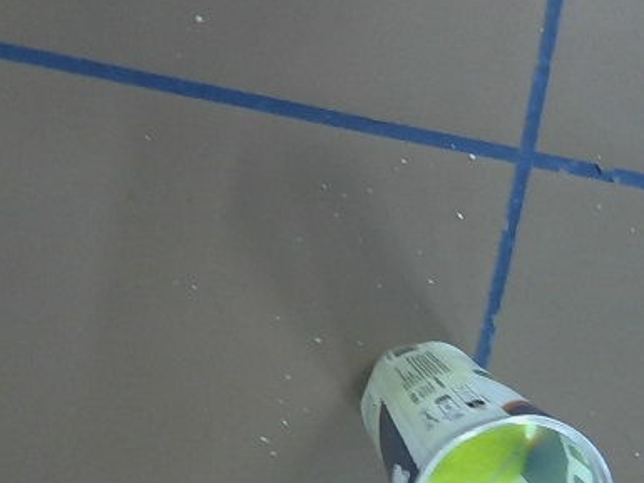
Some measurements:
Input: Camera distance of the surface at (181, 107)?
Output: ~45.3 centimetres
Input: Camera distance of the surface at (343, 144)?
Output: ~46.1 centimetres
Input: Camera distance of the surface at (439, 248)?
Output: ~46.7 centimetres
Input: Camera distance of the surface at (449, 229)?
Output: ~46.7 centimetres
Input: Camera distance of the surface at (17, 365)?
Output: ~45.2 centimetres
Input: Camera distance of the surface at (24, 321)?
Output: ~45.2 centimetres
